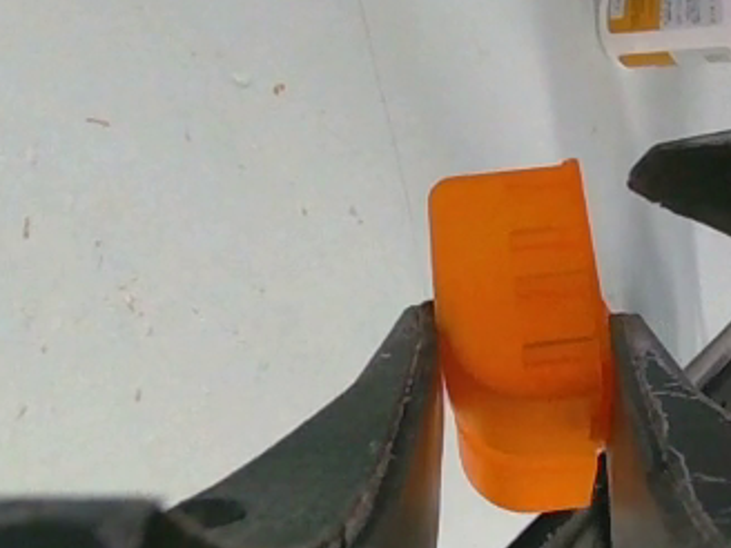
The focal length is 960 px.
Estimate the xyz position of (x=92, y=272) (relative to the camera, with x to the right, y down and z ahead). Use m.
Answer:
(-0.078, -0.001, 0.301)

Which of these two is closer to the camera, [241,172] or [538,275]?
[538,275]

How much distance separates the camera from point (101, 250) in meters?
0.302

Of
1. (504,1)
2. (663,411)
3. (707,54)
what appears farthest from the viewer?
(707,54)

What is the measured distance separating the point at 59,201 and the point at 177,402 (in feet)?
0.245

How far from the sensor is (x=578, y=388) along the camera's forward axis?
131 millimetres

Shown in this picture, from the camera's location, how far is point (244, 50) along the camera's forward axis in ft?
1.092

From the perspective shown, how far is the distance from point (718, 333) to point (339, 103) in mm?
381

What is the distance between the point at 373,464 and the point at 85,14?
0.237 meters

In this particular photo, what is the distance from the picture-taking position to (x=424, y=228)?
1.332 feet

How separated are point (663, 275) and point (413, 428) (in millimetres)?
495

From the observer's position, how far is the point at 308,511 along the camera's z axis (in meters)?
0.078

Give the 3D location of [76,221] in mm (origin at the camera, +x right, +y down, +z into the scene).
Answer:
(-81, -16, 296)

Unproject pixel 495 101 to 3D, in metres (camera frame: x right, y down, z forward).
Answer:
(0.060, -0.080, 0.435)

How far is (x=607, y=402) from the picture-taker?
0.130 meters

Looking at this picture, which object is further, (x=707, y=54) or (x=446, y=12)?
(x=707, y=54)

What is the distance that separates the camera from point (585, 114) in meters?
0.491

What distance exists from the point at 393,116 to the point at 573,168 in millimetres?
252

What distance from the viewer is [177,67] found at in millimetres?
315

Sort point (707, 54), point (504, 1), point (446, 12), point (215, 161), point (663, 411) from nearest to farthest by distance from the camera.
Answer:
point (663, 411)
point (215, 161)
point (446, 12)
point (504, 1)
point (707, 54)

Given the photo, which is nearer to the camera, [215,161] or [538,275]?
[538,275]

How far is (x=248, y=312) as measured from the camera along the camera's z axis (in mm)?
344

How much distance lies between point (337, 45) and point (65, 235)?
0.126 m
